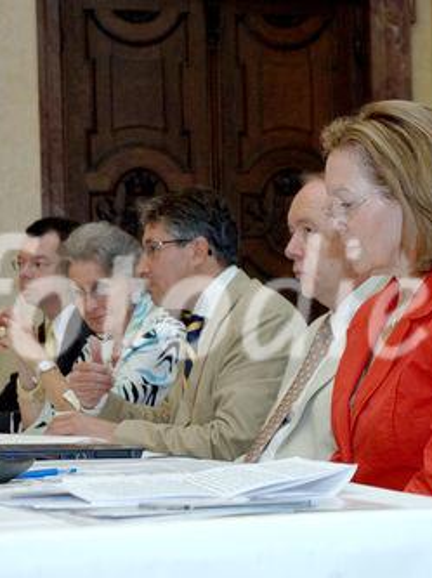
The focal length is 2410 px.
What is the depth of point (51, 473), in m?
4.06
